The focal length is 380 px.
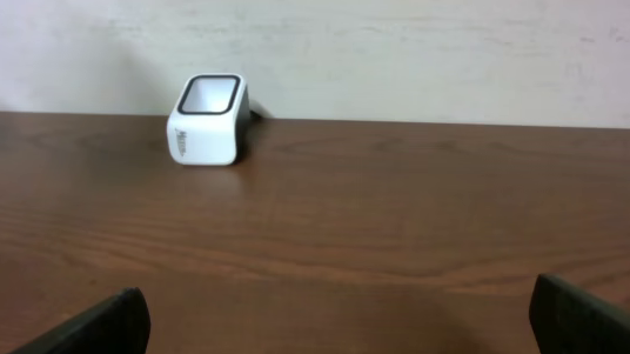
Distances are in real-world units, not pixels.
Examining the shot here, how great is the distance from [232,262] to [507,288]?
23.6 centimetres

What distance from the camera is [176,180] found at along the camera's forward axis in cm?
47.3

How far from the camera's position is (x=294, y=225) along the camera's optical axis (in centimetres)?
38.8

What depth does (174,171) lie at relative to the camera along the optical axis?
493mm

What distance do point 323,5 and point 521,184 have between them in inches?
13.80

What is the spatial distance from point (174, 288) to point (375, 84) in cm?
40.2

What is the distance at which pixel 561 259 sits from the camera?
33.0cm

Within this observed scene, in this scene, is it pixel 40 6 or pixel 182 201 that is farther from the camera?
pixel 40 6

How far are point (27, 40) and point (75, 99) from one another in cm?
10.7

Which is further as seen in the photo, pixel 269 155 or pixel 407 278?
pixel 269 155

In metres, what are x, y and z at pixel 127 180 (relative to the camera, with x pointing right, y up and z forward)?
(-0.230, -0.004, 0.477)

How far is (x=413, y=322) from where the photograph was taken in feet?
0.929

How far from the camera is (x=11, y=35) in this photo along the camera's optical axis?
622 mm

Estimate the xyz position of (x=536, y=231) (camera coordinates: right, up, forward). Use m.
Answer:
(0.218, -0.053, 0.364)

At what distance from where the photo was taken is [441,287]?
309 millimetres

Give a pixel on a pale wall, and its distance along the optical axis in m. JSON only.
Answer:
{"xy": [429, 38], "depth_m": 0.531}

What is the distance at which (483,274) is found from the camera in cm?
32.0
